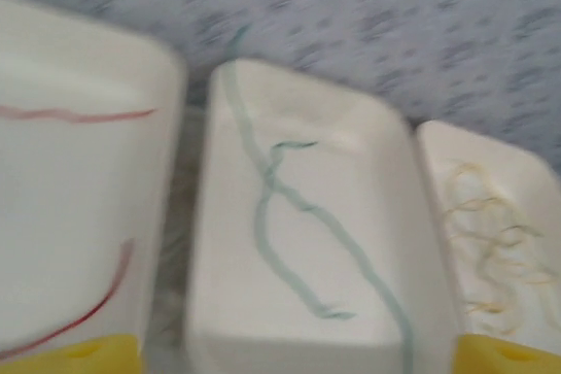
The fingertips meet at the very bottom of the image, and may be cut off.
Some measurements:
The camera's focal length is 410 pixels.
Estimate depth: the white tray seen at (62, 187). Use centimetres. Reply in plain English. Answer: Estimated at 37.8 cm.
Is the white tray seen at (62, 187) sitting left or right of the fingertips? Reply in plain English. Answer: Left.
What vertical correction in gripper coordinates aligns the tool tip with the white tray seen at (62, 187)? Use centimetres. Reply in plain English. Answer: Shift 7.5 cm down.
